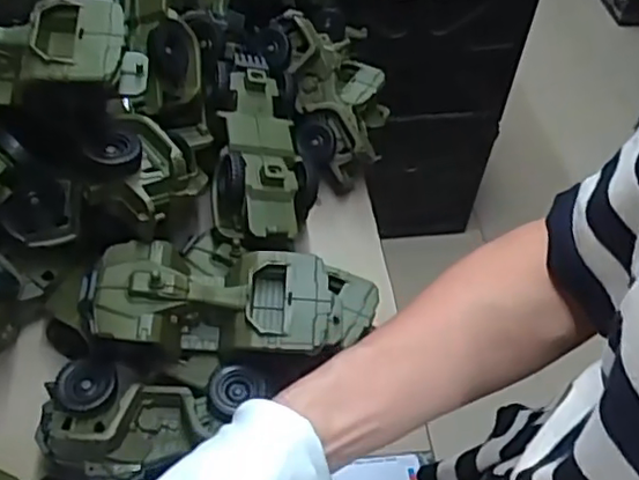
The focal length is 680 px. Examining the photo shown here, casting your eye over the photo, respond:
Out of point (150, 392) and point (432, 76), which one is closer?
point (150, 392)

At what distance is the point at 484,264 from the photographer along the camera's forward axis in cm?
39.7

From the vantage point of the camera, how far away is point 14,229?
1.794ft

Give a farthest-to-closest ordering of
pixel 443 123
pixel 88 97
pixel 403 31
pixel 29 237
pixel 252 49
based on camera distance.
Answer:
1. pixel 443 123
2. pixel 403 31
3. pixel 252 49
4. pixel 29 237
5. pixel 88 97

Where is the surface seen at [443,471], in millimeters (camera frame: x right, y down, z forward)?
(80, 150, 452)

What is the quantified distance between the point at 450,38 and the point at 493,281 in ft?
3.074

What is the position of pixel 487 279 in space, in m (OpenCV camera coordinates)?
(0.094, 0.022, 0.390)

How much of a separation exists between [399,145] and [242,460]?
3.799ft

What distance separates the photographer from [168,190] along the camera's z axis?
1.665 ft

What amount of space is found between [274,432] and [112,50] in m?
0.290

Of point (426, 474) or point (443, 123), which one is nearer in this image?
point (426, 474)

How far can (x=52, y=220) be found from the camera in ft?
1.835

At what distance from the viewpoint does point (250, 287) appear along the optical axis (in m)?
0.500

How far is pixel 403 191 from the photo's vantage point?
4.949 feet

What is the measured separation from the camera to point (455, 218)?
63.04 inches

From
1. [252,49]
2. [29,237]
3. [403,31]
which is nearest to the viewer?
[29,237]

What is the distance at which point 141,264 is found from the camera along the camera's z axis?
501 millimetres

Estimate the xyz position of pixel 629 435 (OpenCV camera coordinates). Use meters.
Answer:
(0.098, 0.062, 0.223)

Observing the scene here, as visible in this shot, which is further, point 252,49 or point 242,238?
point 252,49

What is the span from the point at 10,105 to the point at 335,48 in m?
0.360

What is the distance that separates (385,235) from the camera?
158.3cm

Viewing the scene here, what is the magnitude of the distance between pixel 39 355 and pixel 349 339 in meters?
0.278

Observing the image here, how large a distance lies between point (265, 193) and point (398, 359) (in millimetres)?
251
